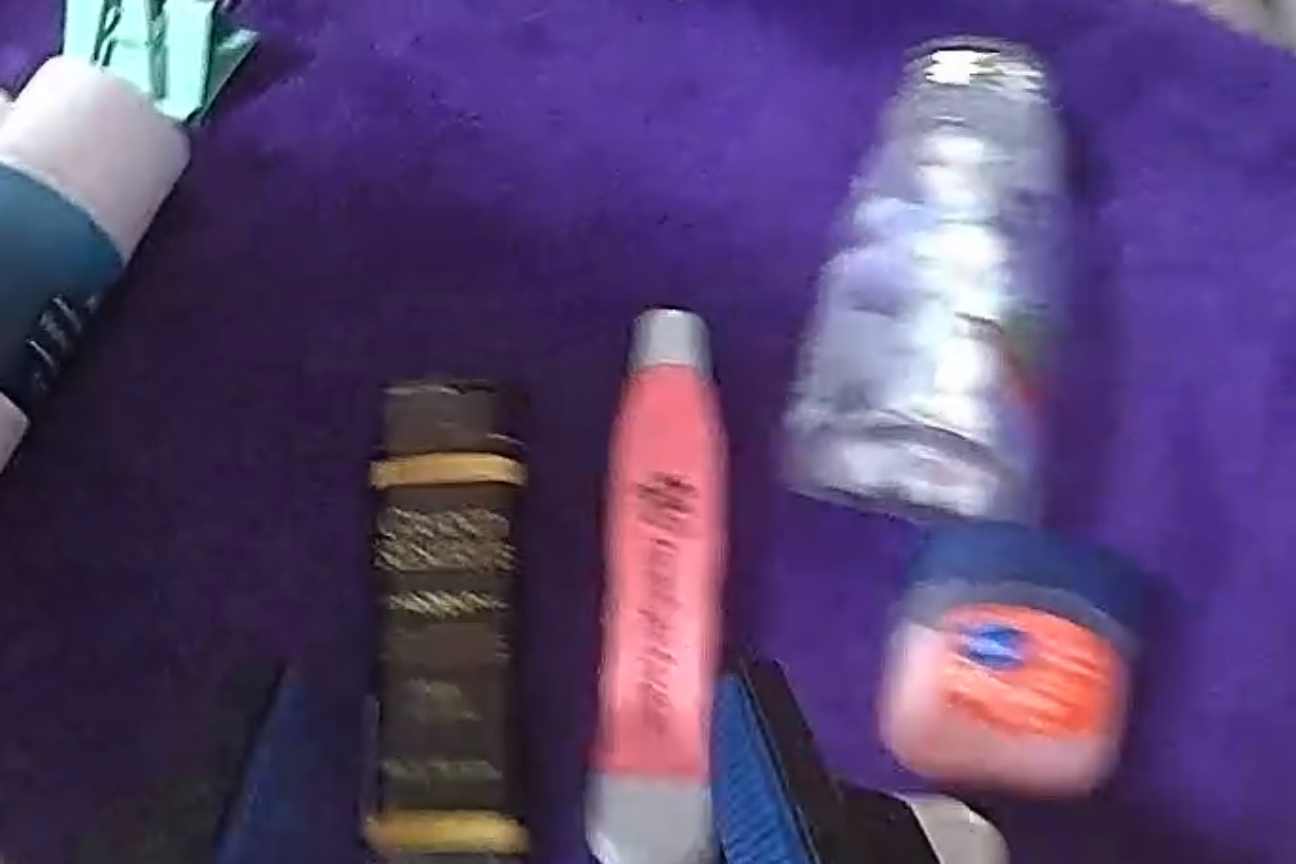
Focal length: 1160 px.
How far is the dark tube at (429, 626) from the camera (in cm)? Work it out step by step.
True span ≈ 2.2 cm
Edge pixels: (374, 627), (519, 626)
Span in the image = √((519 − 374)² + (627 − 626)²) = 145 px
Distance = focal length × true span ÷ span in the image = 1160 × 2.2 ÷ 145 = 17.6 cm
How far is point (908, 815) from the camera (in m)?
0.089
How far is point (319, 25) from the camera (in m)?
0.243
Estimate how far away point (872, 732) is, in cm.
16.3
